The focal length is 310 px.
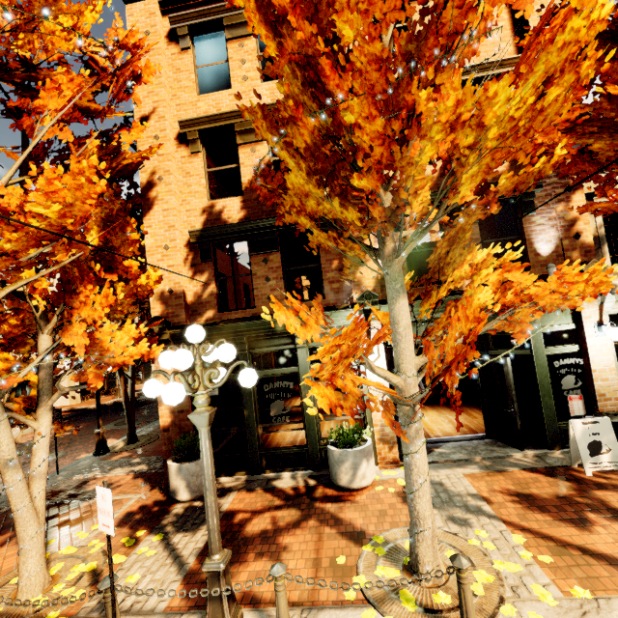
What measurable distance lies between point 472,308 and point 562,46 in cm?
240

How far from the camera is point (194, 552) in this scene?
5.18 meters

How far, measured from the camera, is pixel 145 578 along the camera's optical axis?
186 inches

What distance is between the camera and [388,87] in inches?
111

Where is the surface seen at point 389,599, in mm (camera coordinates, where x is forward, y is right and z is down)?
(3865, 1009, 3630)

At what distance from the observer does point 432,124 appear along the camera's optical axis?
281cm

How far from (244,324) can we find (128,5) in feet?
31.1

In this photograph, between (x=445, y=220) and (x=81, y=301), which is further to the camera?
(x=445, y=220)

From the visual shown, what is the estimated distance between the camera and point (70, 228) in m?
3.97

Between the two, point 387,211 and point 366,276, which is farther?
point 366,276

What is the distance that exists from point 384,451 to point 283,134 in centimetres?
688

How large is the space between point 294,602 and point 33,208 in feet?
18.7

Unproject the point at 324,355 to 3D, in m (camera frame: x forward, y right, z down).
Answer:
(2.56, 0.13, 0.39)

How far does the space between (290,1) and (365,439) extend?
731cm

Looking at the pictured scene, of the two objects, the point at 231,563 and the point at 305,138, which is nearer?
the point at 305,138

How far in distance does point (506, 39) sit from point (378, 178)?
27.1 feet

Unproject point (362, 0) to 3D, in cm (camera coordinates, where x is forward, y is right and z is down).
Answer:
(311, 54, -311)

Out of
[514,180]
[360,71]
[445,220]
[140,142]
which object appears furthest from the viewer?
[140,142]

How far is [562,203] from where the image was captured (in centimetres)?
731

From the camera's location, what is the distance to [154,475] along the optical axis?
339 inches

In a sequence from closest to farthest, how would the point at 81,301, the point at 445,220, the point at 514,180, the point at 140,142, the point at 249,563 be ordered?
the point at 514,180 → the point at 81,301 → the point at 249,563 → the point at 445,220 → the point at 140,142

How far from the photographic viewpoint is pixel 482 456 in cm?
723

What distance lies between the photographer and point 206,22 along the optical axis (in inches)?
331
